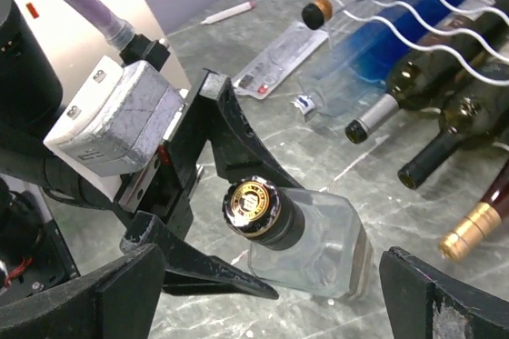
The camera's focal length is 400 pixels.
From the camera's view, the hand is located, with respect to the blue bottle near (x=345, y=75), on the left.
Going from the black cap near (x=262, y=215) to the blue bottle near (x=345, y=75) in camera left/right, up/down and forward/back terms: 0.088 m right, 0.173 m up and 0.330 m forward.
